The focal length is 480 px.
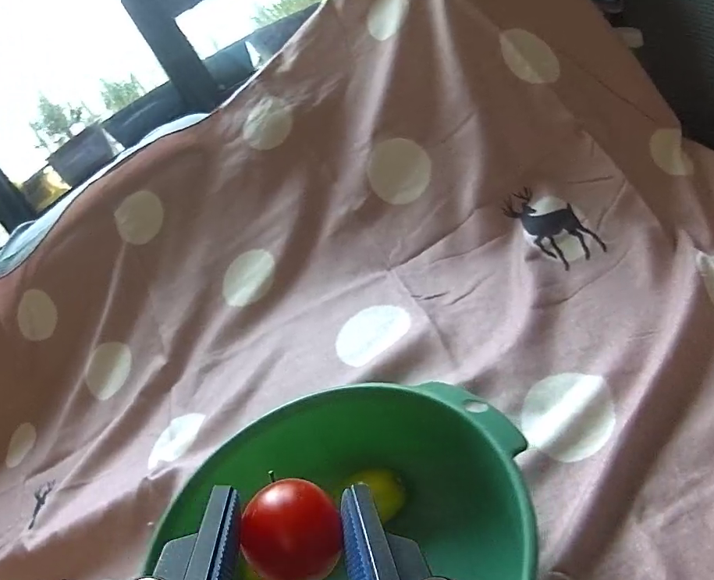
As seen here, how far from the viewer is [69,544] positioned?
0.320 meters

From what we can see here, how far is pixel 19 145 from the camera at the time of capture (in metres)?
1.047

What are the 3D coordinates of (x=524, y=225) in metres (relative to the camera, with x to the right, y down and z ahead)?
(0.157, -0.063, 0.430)

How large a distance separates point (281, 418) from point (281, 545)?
0.558ft

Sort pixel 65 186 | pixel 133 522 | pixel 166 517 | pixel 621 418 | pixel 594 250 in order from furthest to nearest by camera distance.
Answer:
1. pixel 65 186
2. pixel 594 250
3. pixel 133 522
4. pixel 621 418
5. pixel 166 517

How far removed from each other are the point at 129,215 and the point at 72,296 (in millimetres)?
131

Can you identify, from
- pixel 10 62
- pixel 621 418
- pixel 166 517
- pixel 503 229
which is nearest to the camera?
pixel 166 517

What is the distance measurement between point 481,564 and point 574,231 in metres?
0.307

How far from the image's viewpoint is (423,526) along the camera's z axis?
0.256 meters

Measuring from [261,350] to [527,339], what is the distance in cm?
24.7

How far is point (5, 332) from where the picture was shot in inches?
21.36

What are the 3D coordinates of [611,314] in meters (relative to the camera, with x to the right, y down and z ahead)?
(0.201, 0.012, 0.342)

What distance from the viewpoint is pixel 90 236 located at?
0.558 m

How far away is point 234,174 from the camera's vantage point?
0.563 metres

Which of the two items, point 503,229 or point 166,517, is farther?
point 503,229

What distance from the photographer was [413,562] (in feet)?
0.283

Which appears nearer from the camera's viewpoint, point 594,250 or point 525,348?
point 525,348

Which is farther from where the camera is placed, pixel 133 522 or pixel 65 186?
pixel 65 186

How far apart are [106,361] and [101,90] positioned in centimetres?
94.8

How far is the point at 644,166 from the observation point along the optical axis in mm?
417

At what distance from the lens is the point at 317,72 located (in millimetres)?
548

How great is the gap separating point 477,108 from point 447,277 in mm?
178

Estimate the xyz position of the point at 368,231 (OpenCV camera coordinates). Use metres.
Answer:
(0.013, -0.061, 0.503)
